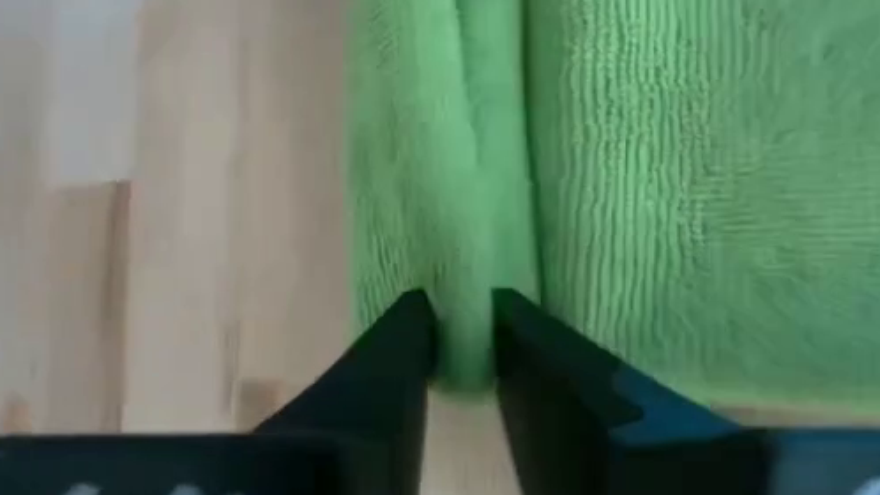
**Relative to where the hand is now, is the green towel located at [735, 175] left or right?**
To bring the tool in line with the green towel located at [735, 175], nudge it right.

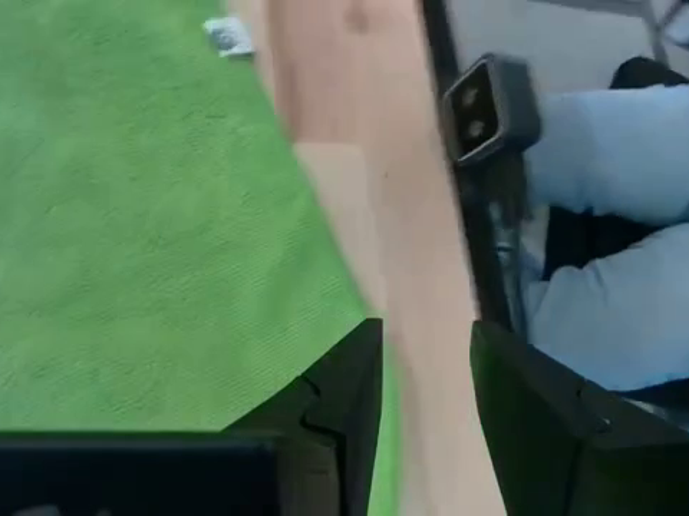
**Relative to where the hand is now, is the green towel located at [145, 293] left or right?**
To bring the tool in line with the green towel located at [145, 293], nudge it left.

